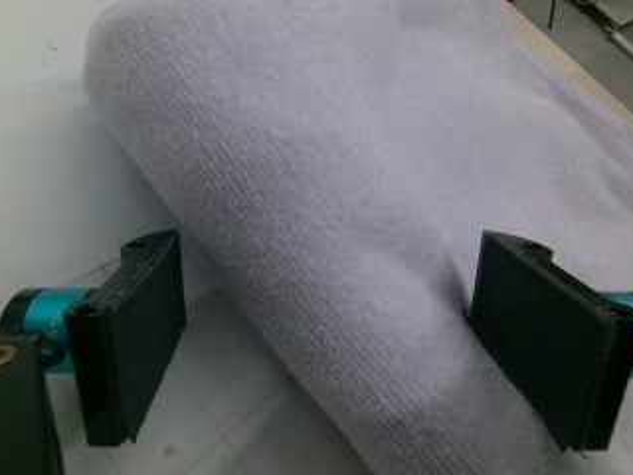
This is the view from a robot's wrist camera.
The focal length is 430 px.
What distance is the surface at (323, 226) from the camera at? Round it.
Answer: approximately 3 in
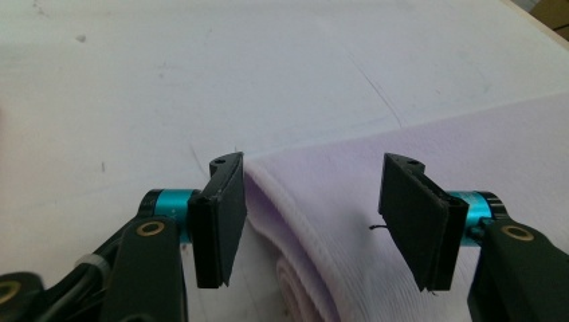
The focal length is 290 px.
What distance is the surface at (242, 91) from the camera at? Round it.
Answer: approximately 8 in
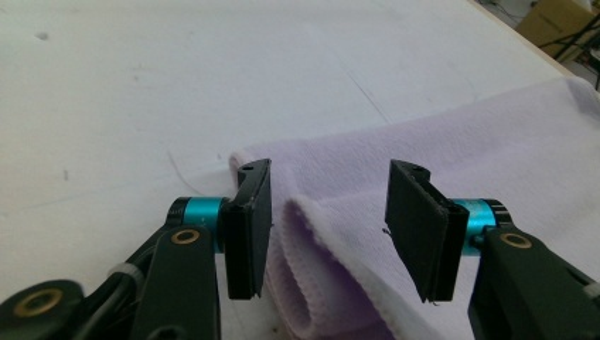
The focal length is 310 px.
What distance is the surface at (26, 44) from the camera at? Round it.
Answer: approximately 7 in
